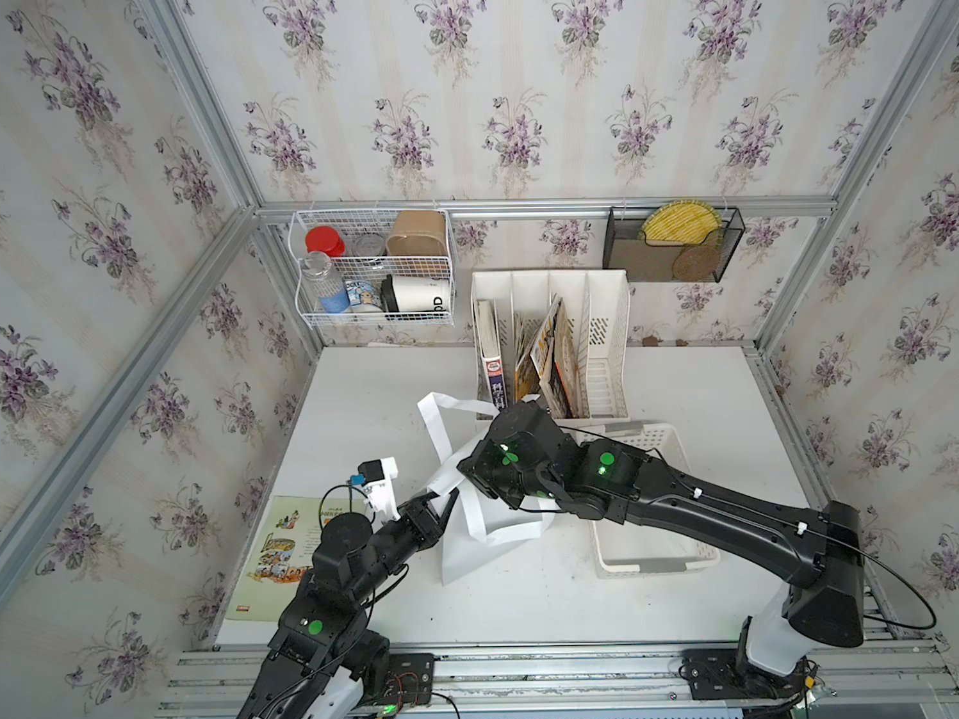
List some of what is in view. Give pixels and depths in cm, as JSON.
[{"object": "colourful history book in organizer", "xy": [564, 383], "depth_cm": 94.6}, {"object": "white black cup", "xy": [398, 294], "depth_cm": 93.8}, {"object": "aluminium base rail", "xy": [643, 695], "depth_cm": 73.8}, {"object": "brown woven round coaster", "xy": [690, 263], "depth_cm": 98.7}, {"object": "clear plastic bottle", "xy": [325, 287], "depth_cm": 92.8}, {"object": "green children's history book", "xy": [270, 572], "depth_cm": 85.4}]
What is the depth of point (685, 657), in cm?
76.4
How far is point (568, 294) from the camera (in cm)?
104.1
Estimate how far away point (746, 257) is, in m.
1.087
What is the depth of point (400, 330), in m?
1.238
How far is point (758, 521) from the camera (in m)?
0.446
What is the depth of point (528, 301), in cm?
102.6
